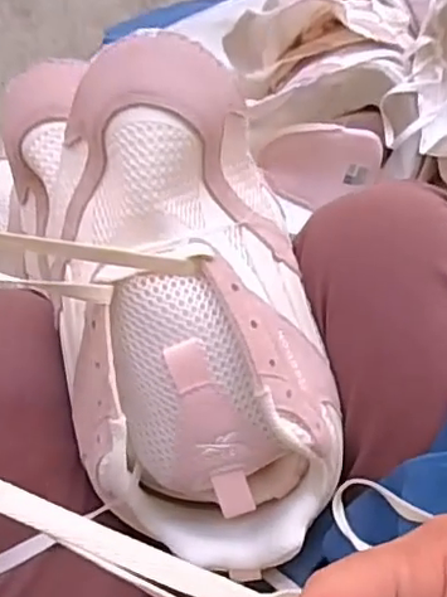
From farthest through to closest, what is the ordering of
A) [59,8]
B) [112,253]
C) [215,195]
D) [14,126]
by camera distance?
[59,8]
[14,126]
[215,195]
[112,253]

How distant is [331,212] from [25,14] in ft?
2.780

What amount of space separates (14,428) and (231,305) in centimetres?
12.0

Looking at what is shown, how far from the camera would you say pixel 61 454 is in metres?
0.334

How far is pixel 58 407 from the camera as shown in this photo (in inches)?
13.41

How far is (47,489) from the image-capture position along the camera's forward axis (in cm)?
32.9

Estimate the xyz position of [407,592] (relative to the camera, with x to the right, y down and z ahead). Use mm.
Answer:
(53, 84, 190)

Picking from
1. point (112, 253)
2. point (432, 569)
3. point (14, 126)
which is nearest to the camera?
point (432, 569)

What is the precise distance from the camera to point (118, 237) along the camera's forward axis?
1.022 feet

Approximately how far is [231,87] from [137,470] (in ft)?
0.589

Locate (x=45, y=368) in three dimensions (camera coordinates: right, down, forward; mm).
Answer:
(-87, 35, 345)

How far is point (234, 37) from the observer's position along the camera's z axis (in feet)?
3.049

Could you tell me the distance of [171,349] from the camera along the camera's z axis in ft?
0.994

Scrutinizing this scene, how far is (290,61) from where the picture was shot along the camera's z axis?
2.685ft

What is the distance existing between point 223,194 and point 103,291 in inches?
2.98

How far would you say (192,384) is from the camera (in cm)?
30.5

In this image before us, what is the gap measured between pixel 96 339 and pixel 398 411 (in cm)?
14.3

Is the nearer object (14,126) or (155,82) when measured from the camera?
(155,82)

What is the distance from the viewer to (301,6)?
838 mm

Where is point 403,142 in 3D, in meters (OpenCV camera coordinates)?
(0.182, -0.152, 0.740)

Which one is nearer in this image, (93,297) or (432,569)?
(432,569)

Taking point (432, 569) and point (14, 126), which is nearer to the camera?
point (432, 569)

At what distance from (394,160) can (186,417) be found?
21.84 inches
